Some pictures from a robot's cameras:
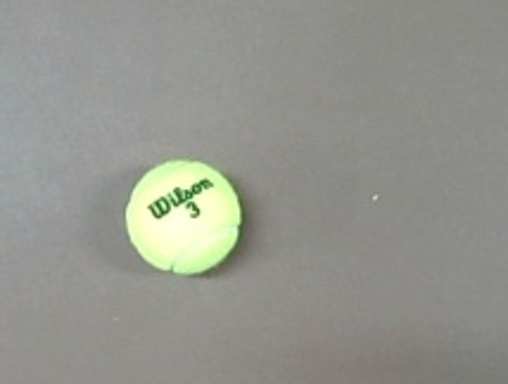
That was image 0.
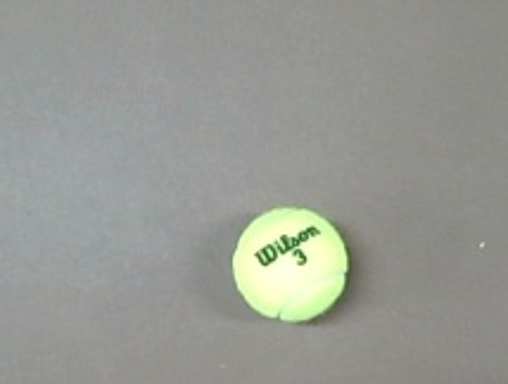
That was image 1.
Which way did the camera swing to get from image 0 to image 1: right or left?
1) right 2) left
2
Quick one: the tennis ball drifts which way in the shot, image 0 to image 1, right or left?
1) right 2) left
1
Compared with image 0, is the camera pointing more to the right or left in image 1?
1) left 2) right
1
